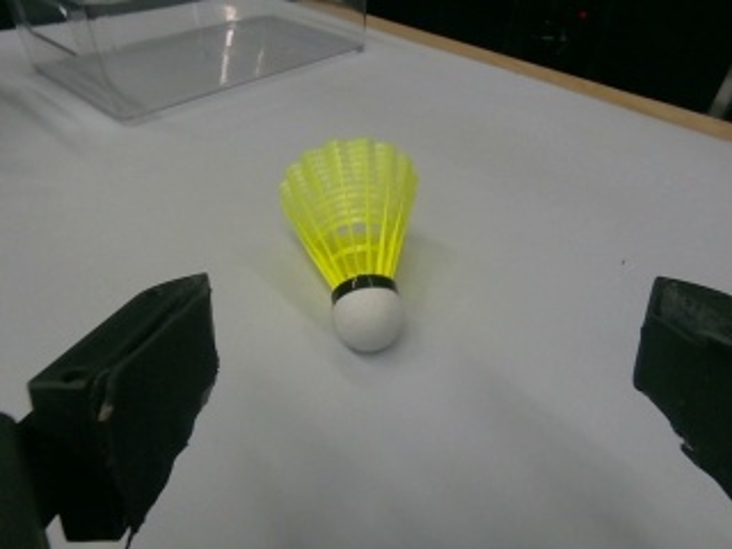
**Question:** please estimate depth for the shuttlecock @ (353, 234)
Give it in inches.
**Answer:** Depth: 7.8 in.

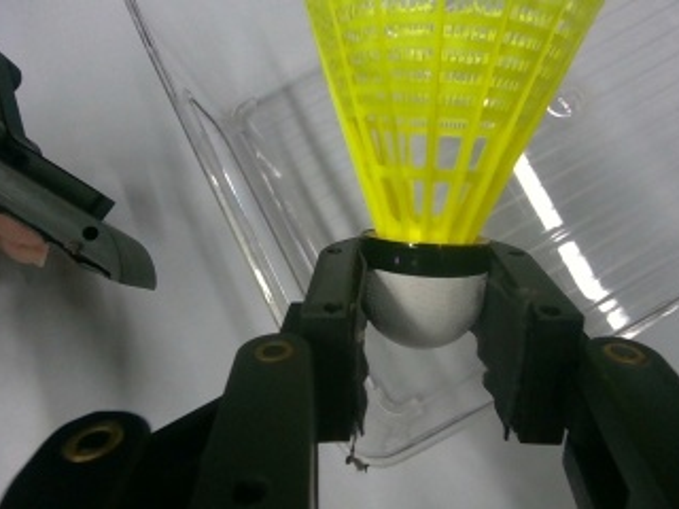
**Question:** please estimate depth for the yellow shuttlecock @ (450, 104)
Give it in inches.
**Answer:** Depth: 2.6 in.

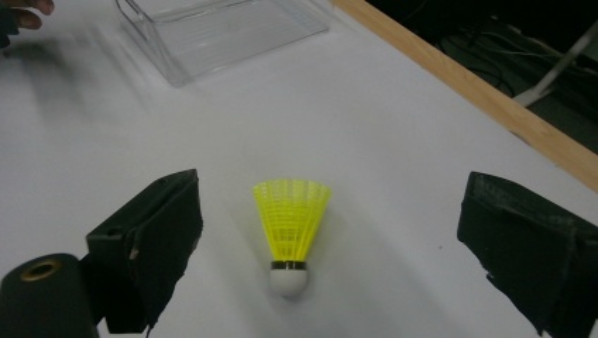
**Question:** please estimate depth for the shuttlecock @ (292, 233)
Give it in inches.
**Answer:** Depth: 8.7 in.

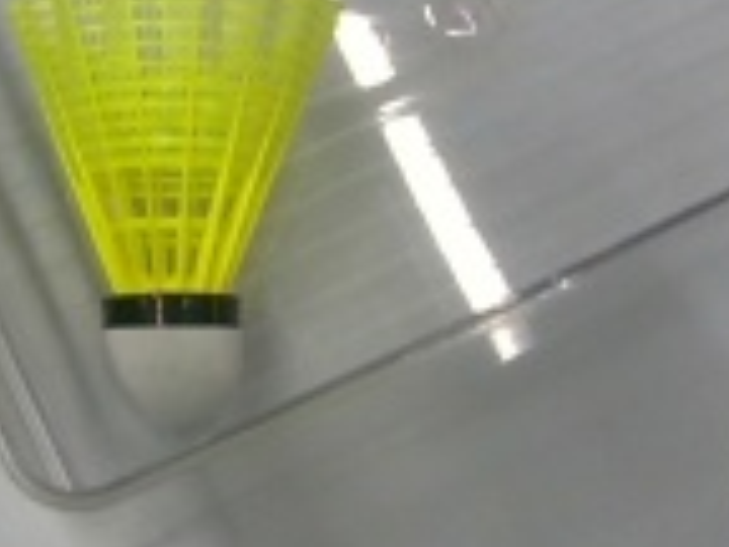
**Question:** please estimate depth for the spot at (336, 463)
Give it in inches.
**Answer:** Depth: 8.7 in.

